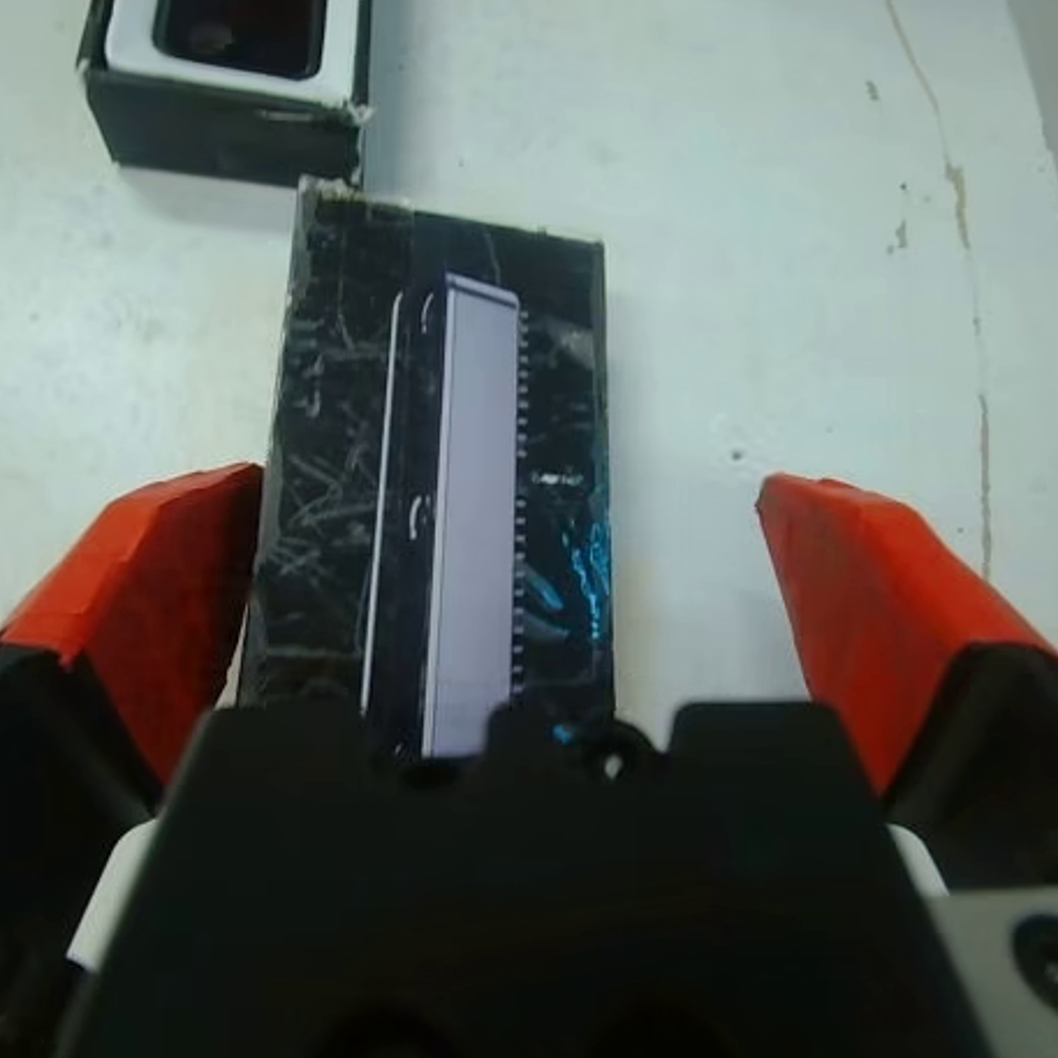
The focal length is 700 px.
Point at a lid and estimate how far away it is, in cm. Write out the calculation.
Pixel: (443, 524)
Endpoints: (269, 459), (607, 500)
Span in pixels = √((607 - 269)² + (500 - 459)²) = 340 px
Physical span ≈ 5.3 cm
Distance from the camera = focal length · physical span / span in pixels = 700 · 5.3 / 340 = 10.9 cm
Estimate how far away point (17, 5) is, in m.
0.14
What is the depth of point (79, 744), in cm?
7.5
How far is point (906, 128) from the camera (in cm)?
19.9
